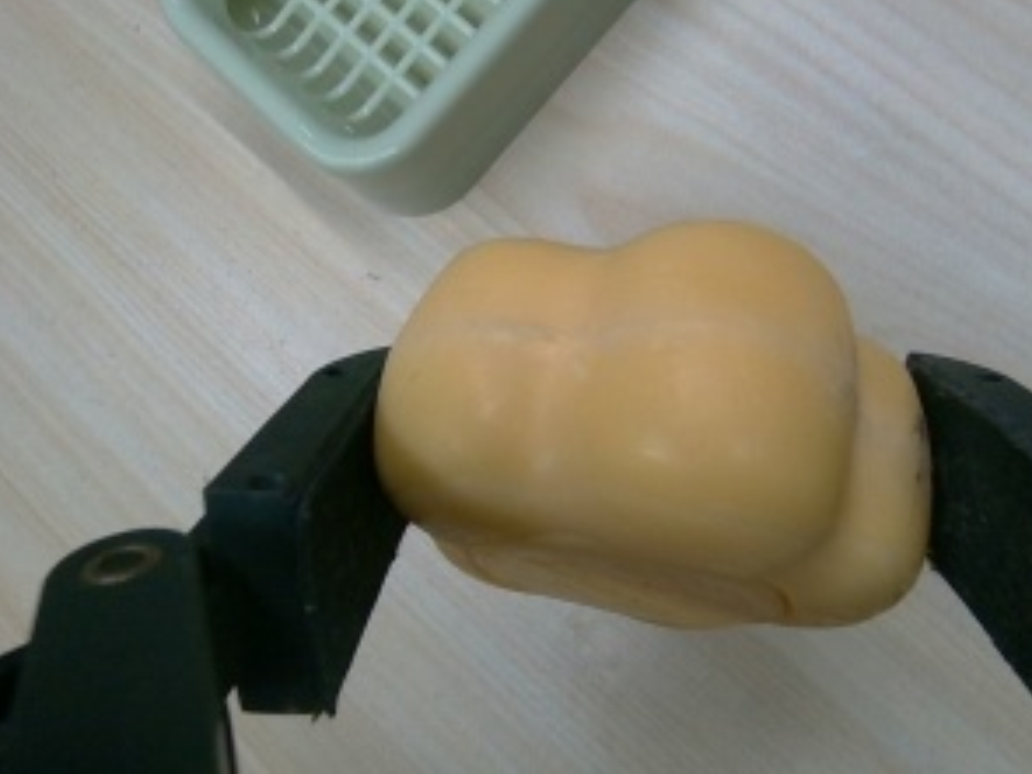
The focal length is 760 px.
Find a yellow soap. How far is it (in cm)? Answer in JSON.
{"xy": [652, 446], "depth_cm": 6.8}
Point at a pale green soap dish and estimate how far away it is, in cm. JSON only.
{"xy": [400, 40], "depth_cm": 18.6}
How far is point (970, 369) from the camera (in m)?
0.09
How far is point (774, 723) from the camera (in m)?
0.17
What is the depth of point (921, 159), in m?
0.17
